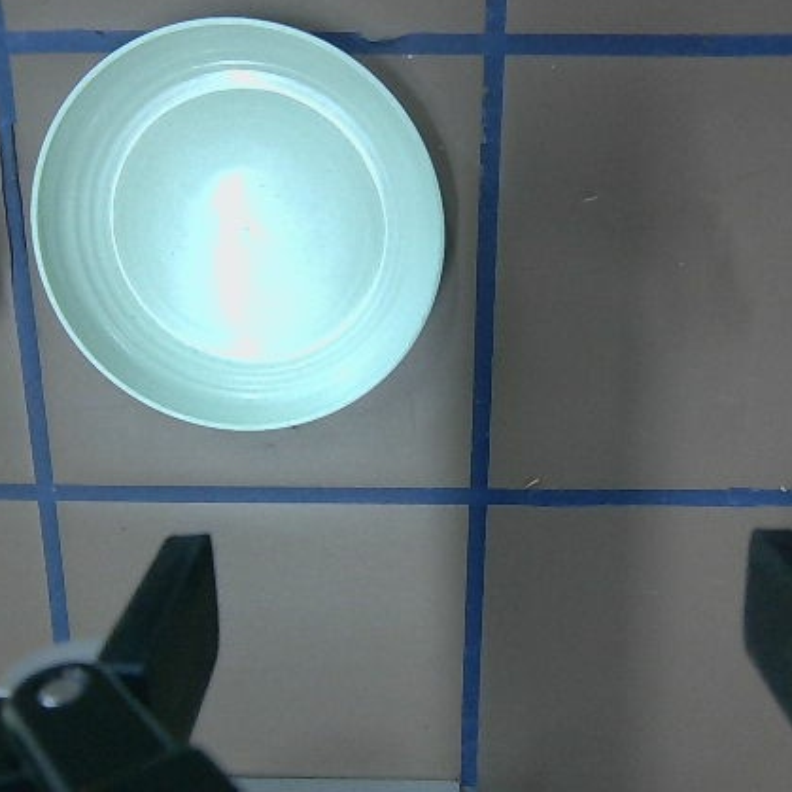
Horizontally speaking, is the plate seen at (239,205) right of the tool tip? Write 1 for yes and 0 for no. 0
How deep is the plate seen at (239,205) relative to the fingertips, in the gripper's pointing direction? 0.292m
